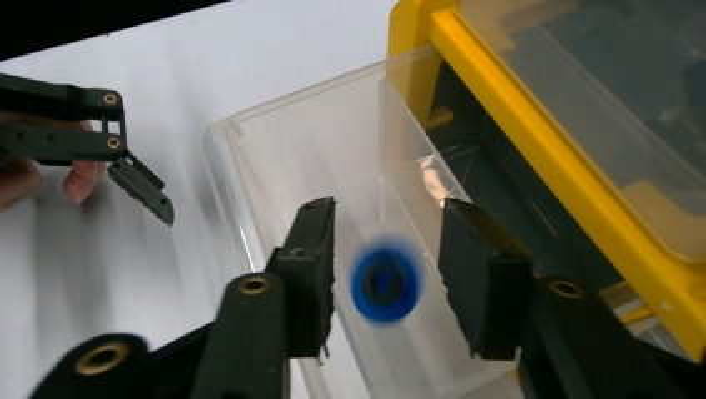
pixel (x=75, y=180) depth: 0.191 metres.
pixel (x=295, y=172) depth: 0.194 metres.
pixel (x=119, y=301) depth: 0.212 metres.
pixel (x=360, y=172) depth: 0.218 metres.
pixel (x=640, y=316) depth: 0.100 metres.
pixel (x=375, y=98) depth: 0.169 metres.
